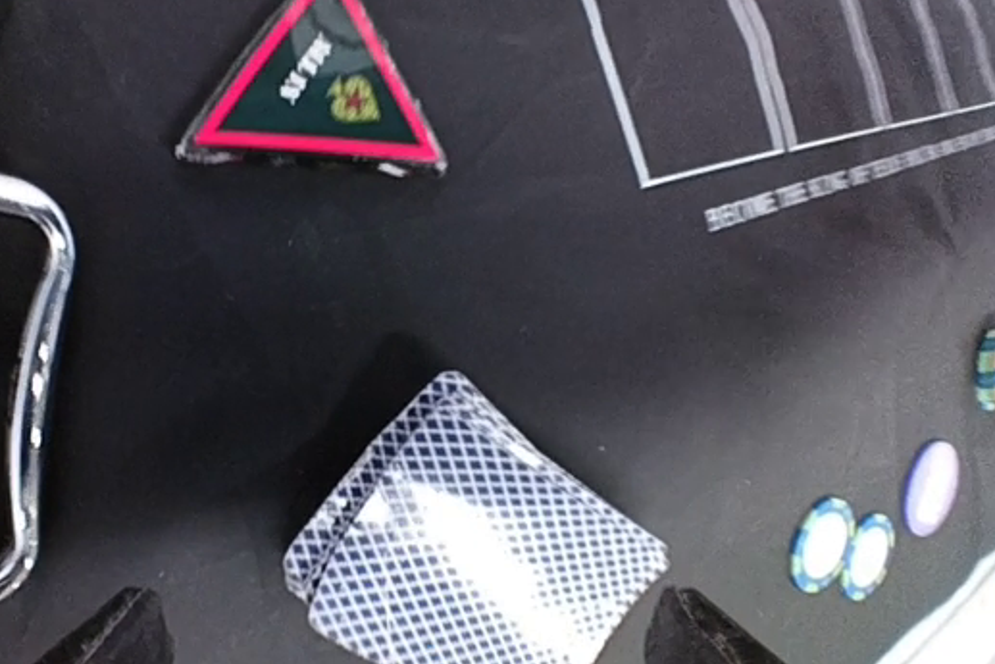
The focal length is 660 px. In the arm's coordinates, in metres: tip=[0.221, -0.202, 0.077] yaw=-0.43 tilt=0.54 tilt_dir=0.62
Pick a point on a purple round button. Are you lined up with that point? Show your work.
Purple round button: pixel (932, 489)
Going straight down, the gripper lands at: (345, 531)
Gap right in the image ≈ 0.286 m
Gap up in the image ≈ -0.038 m, ignoring height (the point only appears above the landing spot because of the viewpoint)
Image right, in the arm's axes = (cos(yaw), sin(yaw)) = (cos(-0.43), sin(-0.43)) = (0.909, -0.417)
Image up, in the arm's axes = (-sin(yaw), cos(yaw)) = (0.417, 0.909)
Move = gap right · image right + gap up · image up = 0.286 · (0.909, -0.417) + (-0.038) · (0.417, 0.909) = (0.244, -0.154) m
Goal = tip + move = (0.221, -0.202) + (0.244, -0.154) = (0.465, -0.356) m
Distance to move = √(0.244² + (-0.154)²) = 0.289 m
Lined up (within 0.02 m)? 0.289 ≥ 0.02, so no
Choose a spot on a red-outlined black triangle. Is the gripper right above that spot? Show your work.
Red-outlined black triangle: pixel (208, 137)
Going straight down, the gripper lands at: (345, 531)
Gap right in the image ≈ -0.031 m
Gap up in the image ≈ 0.091 m
Image right, in the arm's axes = (cos(yaw), sin(yaw)) = (cos(-0.43), sin(-0.43)) = (0.909, -0.417)
Image up, in the arm's axes = (-sin(yaw), cos(yaw)) = (0.417, 0.909)
Move = gap right · image right + gap up · image up = -0.031 · (0.909, -0.417) + 0.091 · (0.417, 0.909) = (0.010, 0.096) m
Goal = tip + move = (0.221, -0.202) + (0.010, 0.096) = (0.231, -0.106) m
Distance to move = √(0.010² + 0.096²) = 0.097 m
Lined up (within 0.02 m)? 0.097 ≥ 0.02, so no
